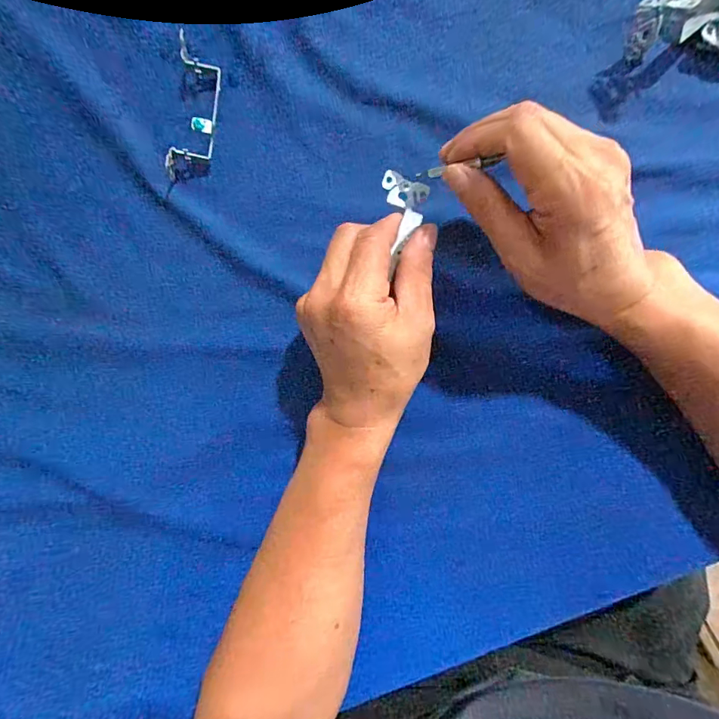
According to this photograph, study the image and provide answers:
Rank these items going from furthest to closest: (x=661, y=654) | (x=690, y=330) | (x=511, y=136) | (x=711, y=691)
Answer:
(x=711, y=691) → (x=661, y=654) → (x=690, y=330) → (x=511, y=136)

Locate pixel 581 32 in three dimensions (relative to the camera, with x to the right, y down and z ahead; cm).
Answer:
(16.1, -23.7, 32.2)

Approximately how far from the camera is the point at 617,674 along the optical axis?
374 mm

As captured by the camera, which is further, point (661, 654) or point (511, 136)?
point (661, 654)

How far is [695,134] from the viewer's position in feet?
1.076

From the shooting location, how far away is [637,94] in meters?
0.318

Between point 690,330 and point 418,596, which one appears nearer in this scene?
point 690,330

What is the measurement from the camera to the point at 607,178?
210 mm

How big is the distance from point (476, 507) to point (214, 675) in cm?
21.1

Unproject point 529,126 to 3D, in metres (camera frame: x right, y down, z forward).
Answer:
(0.080, -0.110, 0.210)

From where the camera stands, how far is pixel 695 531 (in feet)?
0.983

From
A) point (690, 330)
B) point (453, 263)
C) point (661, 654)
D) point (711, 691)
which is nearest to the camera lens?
point (690, 330)

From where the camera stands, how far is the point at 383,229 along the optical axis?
259mm

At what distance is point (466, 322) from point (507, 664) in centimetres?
29.6

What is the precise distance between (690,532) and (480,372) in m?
0.174

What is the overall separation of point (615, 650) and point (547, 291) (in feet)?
1.086

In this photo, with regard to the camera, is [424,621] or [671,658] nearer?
[424,621]

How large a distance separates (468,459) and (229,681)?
8.56 inches

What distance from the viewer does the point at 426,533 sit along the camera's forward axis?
348mm

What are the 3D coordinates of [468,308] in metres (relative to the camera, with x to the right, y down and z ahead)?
(0.082, -0.038, 0.335)

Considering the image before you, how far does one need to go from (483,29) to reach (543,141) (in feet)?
0.610

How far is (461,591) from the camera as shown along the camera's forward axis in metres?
0.342

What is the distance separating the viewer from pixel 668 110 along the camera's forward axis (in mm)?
323
